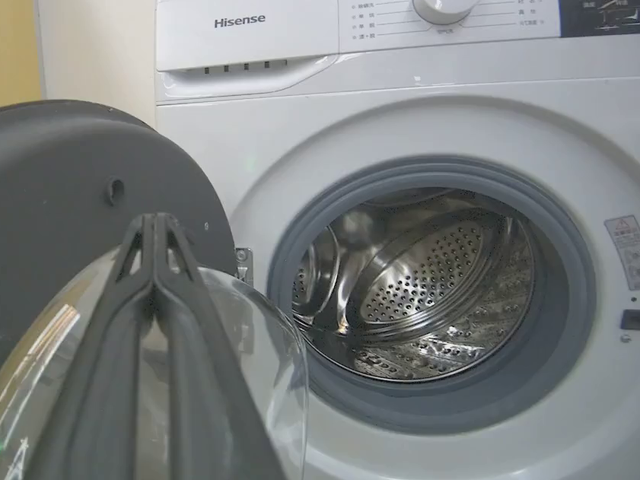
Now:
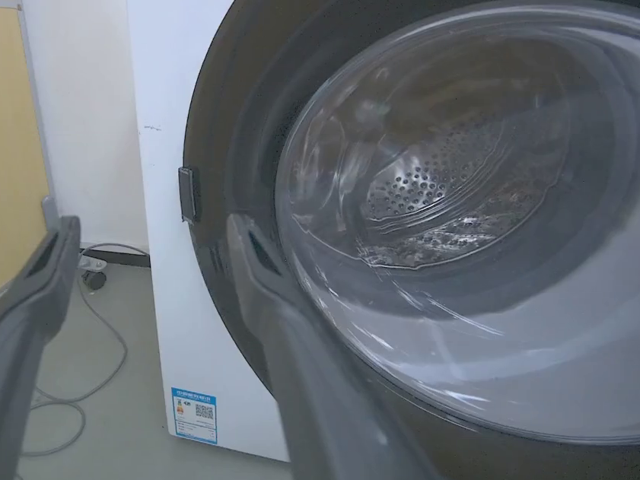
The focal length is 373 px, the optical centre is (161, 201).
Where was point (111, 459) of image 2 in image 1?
out of view
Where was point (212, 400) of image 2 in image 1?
out of view
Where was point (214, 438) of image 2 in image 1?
out of view
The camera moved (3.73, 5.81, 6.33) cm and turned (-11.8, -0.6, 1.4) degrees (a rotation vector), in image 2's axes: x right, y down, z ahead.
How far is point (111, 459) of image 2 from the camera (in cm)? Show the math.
Match in image 1: out of view, so can't triangulate
Estimated depth ≈ 61.3 cm
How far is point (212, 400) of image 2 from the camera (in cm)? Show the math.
Match in image 1: out of view, so can't triangulate
Estimated depth ≈ 54.5 cm
